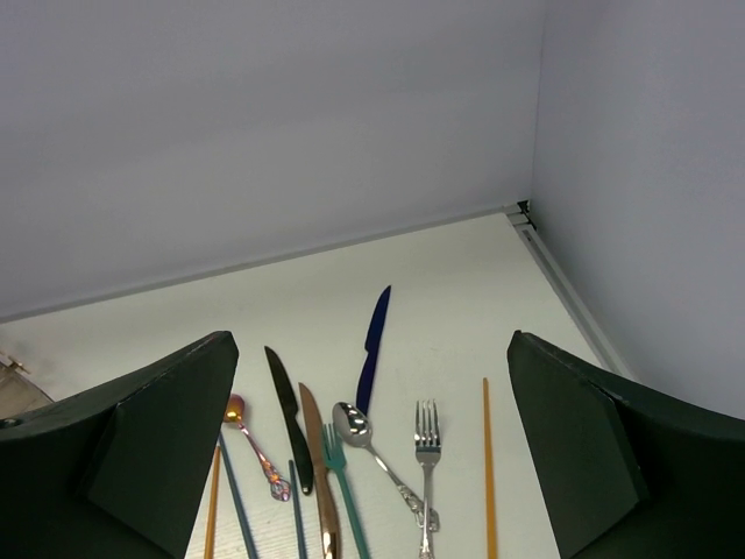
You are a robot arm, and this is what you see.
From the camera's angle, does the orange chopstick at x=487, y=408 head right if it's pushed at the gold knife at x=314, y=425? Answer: No
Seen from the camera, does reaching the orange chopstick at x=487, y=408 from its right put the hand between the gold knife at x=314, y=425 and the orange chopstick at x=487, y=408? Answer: No
